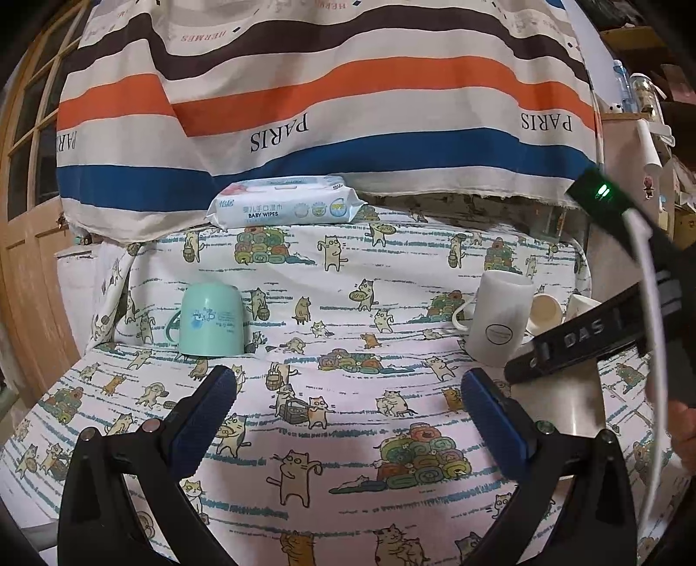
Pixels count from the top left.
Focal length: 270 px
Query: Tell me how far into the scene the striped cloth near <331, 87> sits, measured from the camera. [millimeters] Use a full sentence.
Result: The striped cloth near <331, 87> sits 344 millimeters from the camera.
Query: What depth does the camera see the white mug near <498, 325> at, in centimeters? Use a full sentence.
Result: The camera is separated from the white mug near <498, 325> by 28.9 centimeters.
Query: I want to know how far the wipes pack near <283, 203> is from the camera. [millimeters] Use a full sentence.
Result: The wipes pack near <283, 203> appears at a camera distance of 333 millimeters.
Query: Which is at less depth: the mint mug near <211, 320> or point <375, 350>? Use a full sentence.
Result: Weighing the mint mug near <211, 320> against point <375, 350> for camera distance, the nearer is the mint mug near <211, 320>.
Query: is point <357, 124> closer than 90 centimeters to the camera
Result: Yes
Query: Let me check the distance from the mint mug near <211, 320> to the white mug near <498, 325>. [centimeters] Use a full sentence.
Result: The segment joining the mint mug near <211, 320> and the white mug near <498, 325> has a length of 34.7 centimeters.
